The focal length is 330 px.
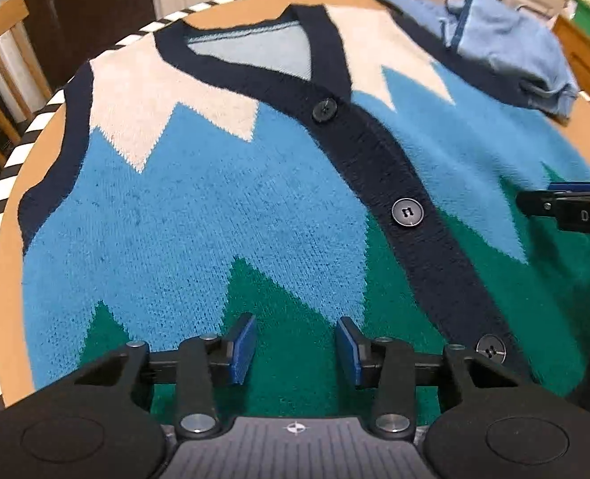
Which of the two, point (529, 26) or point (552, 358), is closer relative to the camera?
point (552, 358)

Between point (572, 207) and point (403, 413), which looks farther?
point (572, 207)

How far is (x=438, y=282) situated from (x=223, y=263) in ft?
0.388

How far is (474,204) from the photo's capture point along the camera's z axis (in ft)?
0.666

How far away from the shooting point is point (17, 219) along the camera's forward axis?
0.188m

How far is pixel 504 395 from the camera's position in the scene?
63mm

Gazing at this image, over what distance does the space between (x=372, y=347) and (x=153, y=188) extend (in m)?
0.165

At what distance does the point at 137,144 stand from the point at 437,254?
0.704 ft

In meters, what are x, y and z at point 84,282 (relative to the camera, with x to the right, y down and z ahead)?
(-0.120, 0.024, 0.165)

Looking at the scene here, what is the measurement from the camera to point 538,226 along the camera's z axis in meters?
0.199

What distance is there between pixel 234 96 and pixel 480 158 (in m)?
0.198

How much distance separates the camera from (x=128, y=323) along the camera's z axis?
15.7 centimetres

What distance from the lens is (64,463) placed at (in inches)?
1.58

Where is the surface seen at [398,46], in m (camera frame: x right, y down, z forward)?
(0.111, -0.207, 0.308)

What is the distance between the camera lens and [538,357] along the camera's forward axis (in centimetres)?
15.2

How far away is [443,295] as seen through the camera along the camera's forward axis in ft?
0.563

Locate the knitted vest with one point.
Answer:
(212, 220)
